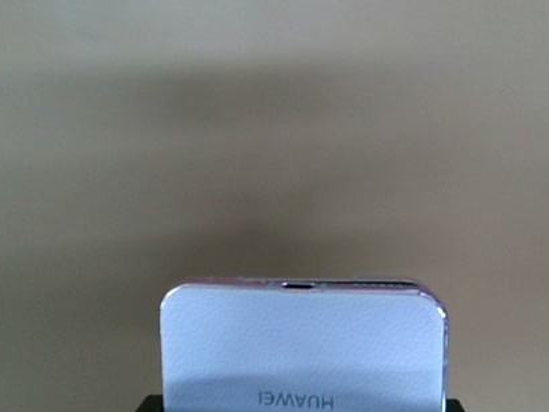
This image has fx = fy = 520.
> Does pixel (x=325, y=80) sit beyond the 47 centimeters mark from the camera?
no
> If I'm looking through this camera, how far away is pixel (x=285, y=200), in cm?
Estimated at 31.7 centimeters.
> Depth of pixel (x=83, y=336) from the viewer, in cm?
Around 33.6 centimeters.
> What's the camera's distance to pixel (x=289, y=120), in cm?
The camera is 30.1 centimeters from pixel (x=289, y=120).
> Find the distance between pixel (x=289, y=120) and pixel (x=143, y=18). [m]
Just about 0.093 meters.
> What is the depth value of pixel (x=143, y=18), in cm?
27.9 centimeters or so.
